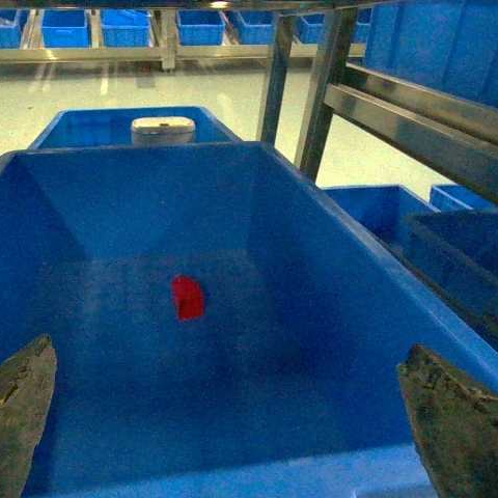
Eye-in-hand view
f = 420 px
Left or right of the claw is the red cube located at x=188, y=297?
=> left
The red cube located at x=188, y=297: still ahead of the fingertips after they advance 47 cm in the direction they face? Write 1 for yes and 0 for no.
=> 0
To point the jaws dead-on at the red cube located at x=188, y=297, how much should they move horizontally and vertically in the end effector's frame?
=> 1.9 cm to the left and 22.5 cm down
